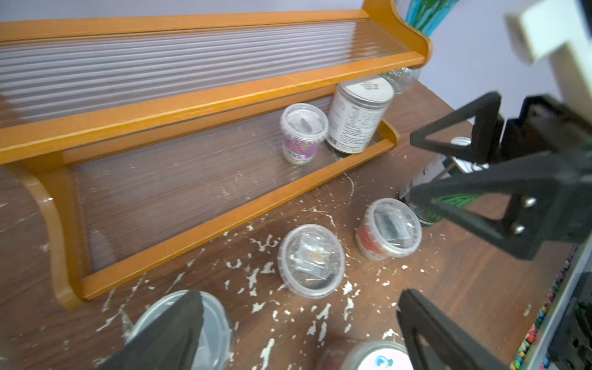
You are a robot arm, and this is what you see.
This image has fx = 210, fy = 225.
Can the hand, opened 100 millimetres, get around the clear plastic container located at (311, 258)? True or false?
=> true
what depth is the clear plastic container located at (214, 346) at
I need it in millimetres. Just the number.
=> 166
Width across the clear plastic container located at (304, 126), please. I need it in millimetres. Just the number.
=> 60
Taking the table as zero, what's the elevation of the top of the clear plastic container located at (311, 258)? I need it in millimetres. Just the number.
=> 66
